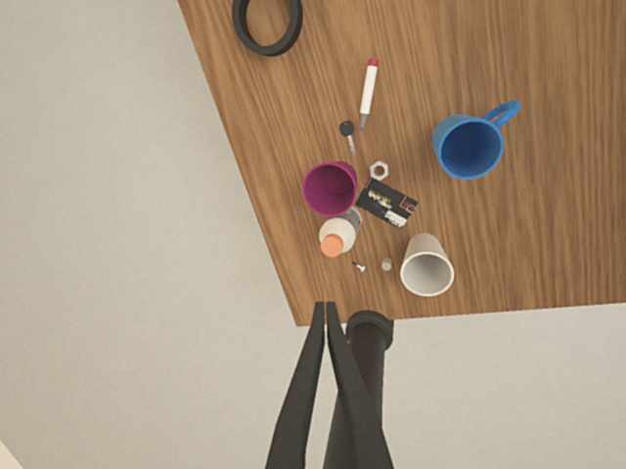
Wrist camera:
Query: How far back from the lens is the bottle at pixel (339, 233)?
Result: 44.2 cm
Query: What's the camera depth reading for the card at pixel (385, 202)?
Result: 50.5 cm
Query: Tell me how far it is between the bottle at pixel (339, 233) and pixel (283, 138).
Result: 19.0 cm
